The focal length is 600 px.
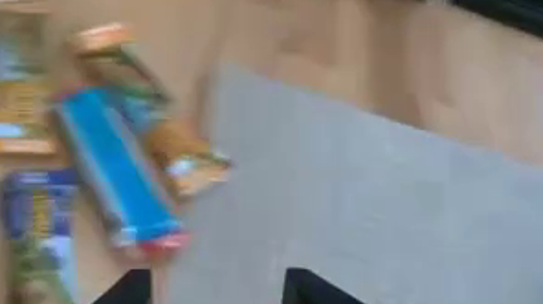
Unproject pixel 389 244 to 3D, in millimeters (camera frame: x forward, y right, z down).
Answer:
(383, 71, 58)

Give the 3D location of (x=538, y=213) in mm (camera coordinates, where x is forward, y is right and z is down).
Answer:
(460, 186, 45)

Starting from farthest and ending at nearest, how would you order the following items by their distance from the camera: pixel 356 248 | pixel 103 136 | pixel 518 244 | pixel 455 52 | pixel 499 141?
pixel 455 52 > pixel 499 141 > pixel 518 244 > pixel 356 248 > pixel 103 136

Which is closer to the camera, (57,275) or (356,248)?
(57,275)

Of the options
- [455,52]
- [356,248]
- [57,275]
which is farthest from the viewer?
[455,52]

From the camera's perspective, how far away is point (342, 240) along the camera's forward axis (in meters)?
0.370

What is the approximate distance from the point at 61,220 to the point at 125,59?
0.451 ft

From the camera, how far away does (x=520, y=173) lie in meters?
0.486

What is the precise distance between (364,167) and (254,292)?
0.461ft

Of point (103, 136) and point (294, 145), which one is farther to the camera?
point (294, 145)

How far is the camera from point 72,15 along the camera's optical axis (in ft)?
1.372

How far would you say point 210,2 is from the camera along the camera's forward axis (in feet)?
1.611

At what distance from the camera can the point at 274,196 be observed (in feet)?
1.224

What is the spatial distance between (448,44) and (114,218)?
0.388 m

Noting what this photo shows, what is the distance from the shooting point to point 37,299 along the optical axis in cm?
25.6

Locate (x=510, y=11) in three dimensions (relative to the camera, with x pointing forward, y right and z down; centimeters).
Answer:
(64.2, 22.9, -13.6)

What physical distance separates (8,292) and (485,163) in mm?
357

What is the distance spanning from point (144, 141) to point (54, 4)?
145 mm

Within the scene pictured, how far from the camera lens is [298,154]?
407 millimetres

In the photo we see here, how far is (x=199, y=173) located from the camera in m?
0.353

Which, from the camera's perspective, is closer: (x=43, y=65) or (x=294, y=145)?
(x=43, y=65)

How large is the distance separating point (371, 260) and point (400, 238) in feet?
0.104

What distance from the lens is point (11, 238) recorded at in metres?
0.275
